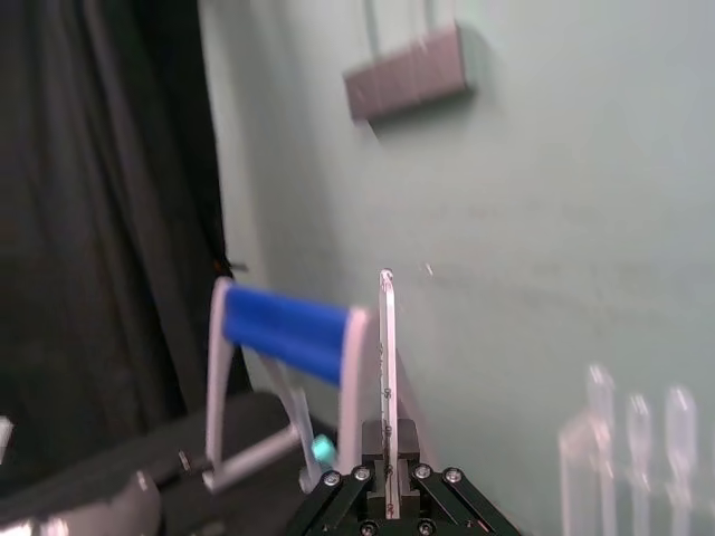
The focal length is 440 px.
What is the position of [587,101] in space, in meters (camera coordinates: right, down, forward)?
(0.281, -0.218, 0.545)

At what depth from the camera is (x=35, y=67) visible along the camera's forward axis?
988 millimetres

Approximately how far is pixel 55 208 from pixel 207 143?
0.39 meters

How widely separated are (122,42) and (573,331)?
97.0 cm

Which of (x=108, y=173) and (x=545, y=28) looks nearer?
(x=545, y=28)

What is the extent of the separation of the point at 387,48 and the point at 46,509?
0.89 m

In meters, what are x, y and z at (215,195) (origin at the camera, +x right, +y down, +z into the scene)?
(-0.395, -0.214, 1.182)

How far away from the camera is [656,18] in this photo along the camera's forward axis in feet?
1.55

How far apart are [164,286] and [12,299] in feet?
1.38

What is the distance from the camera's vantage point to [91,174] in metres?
0.96

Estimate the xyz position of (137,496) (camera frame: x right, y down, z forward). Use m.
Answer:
(-0.213, 0.211, 0.415)

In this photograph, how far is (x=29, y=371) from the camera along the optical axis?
1042 millimetres

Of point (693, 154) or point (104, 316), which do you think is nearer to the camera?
point (693, 154)

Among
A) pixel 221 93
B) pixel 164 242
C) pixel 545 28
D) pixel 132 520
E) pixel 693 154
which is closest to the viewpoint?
pixel 132 520

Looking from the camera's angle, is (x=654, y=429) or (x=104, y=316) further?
(x=104, y=316)

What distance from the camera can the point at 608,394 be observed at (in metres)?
0.29

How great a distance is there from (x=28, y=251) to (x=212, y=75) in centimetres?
66.7

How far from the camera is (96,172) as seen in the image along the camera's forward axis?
95.0 cm

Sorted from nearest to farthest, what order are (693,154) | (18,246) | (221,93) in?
(693,154) < (18,246) < (221,93)

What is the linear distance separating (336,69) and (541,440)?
78.6 cm

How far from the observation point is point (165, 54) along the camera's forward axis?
3.538 ft

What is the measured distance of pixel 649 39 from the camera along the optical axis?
1.577 feet

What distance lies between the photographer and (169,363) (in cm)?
101.7
